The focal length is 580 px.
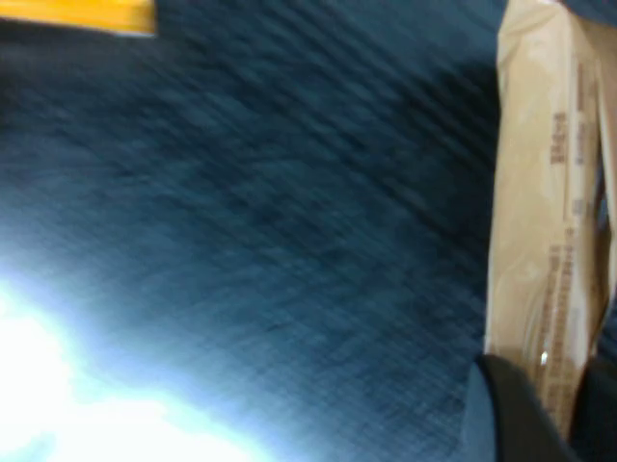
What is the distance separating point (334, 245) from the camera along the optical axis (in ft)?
0.646

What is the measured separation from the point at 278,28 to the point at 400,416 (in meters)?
0.137

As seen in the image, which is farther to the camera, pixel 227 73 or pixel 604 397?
pixel 227 73

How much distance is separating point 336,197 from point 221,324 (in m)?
0.059

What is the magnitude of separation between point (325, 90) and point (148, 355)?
0.108 meters

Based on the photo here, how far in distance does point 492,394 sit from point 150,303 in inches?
5.17

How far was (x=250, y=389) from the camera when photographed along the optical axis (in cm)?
20.5

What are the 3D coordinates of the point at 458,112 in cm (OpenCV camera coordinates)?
(4.9, -4.3, 19.0)

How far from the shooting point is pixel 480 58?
0.187 meters

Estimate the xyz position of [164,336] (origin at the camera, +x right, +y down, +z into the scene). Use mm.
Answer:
(-49, 32, 202)

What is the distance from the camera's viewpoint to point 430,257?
0.649ft

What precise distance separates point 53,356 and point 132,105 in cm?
9.0

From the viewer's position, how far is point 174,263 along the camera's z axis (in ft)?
0.649

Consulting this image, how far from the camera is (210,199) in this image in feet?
0.637

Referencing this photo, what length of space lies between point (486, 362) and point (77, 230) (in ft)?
0.464

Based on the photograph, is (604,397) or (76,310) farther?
(76,310)

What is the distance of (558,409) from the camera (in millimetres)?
113

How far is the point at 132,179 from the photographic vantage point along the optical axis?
193 mm

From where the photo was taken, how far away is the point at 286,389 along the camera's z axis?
0.674ft

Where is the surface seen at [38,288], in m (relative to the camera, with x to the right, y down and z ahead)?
(-0.091, 0.015, 0.199)

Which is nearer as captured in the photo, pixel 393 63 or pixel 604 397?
pixel 604 397
